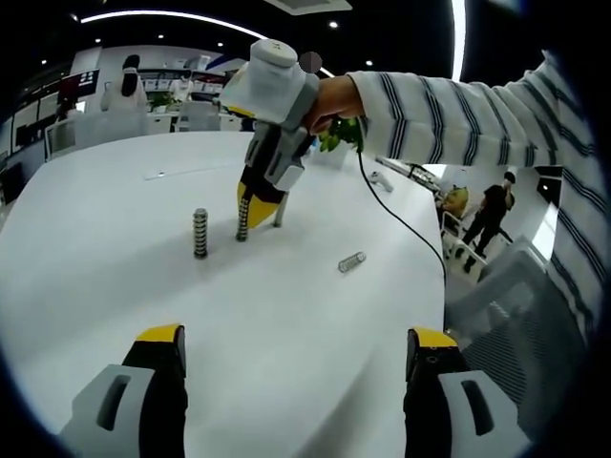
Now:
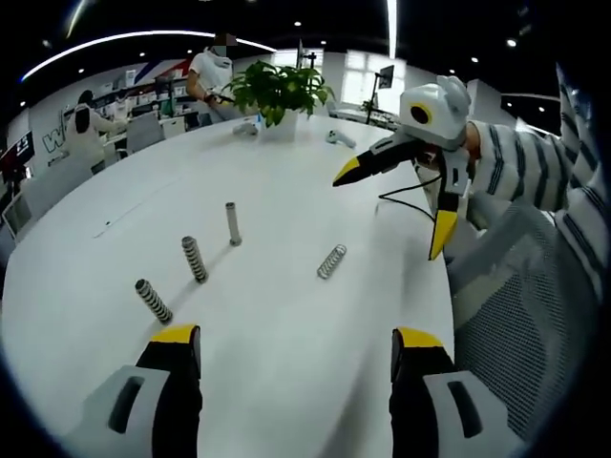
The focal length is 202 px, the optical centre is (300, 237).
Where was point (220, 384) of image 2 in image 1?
[228, 317]
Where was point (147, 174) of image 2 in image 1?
[204, 151]
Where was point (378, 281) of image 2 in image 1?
[385, 289]
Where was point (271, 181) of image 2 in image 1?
[314, 193]
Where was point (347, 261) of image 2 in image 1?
[363, 267]
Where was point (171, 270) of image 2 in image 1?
[214, 224]
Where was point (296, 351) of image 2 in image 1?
[305, 313]
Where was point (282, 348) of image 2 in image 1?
[294, 307]
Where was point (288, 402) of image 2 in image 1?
[285, 352]
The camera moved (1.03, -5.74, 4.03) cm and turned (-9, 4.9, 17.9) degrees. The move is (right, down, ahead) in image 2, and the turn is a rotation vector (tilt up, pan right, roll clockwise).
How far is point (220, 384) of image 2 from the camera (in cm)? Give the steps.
Same point in image 1: (228, 317)
Lens distortion: too large to triangulate
Depth by eye ≈ 12.5 cm
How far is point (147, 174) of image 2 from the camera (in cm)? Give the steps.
Same point in image 1: (204, 151)
Lens distortion: too large to triangulate
Depth by eye ≈ 44.9 cm
